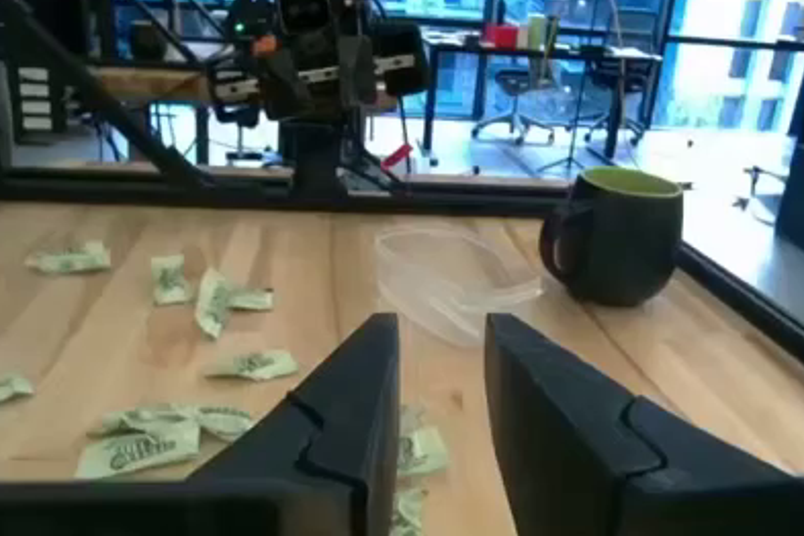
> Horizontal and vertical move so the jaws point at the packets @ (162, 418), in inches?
Left by 5.4in, then down by 6.7in
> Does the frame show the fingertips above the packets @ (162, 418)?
Yes
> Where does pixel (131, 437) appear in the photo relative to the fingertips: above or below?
Below
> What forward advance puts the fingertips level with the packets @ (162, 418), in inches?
8.4in
